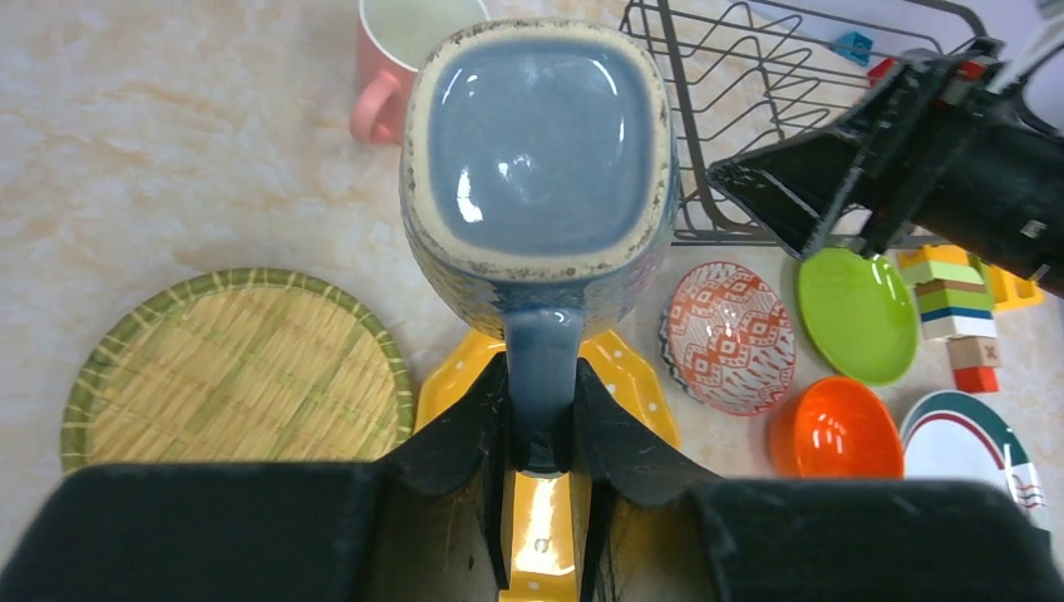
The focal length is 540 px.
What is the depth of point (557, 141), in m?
0.086
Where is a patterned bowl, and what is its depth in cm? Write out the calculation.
Position in the image: (725, 335)
Edges: (667, 305), (793, 373)
Span in pixels = √((793 - 667)² + (373 - 305)²) = 143 px
Real span ≈ 11.1 cm
Distance from the camera = focal length × real span / span in pixels = 540 × 11.1 / 143 = 41.9 cm
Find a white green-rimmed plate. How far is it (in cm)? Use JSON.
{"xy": [959, 439], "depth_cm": 52.8}
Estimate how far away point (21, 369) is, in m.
0.295
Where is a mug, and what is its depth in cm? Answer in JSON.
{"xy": [404, 25], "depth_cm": 34.8}
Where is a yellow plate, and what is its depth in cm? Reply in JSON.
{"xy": [541, 563], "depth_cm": 35.5}
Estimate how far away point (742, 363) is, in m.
0.446
